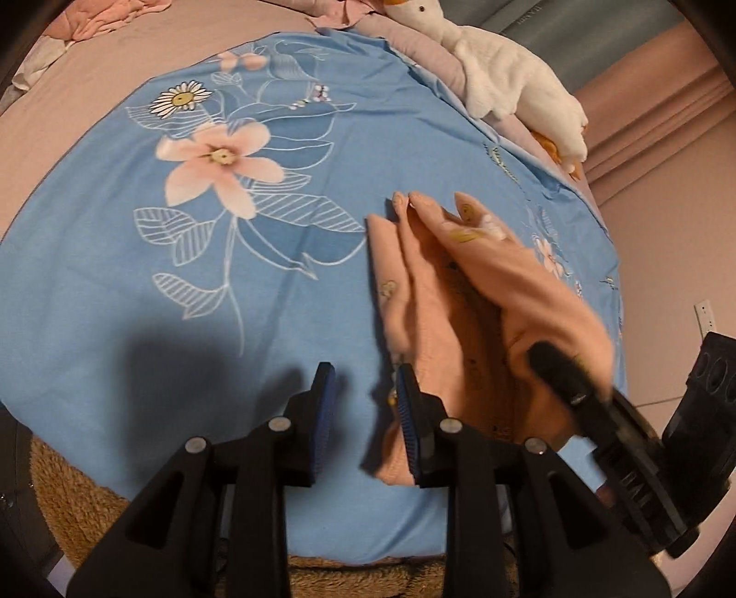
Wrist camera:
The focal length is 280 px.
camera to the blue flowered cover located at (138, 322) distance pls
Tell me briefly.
Along the camera's viewing axis, the blue flowered cover located at (138, 322) is 114 millimeters out.
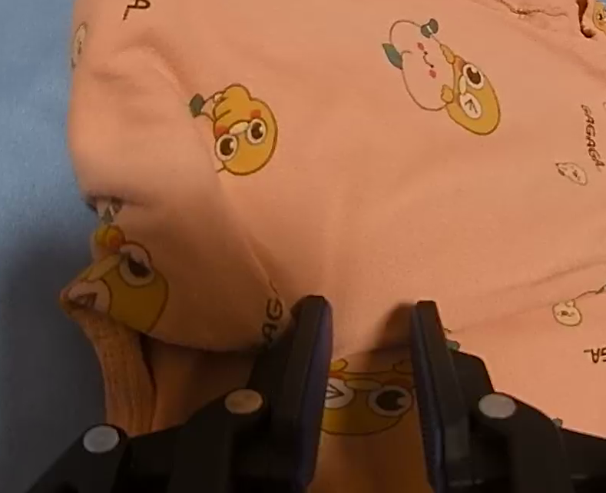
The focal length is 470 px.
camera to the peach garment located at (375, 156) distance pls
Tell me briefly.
Along the camera's viewing axis, the peach garment located at (375, 156) is 127 millimeters out.
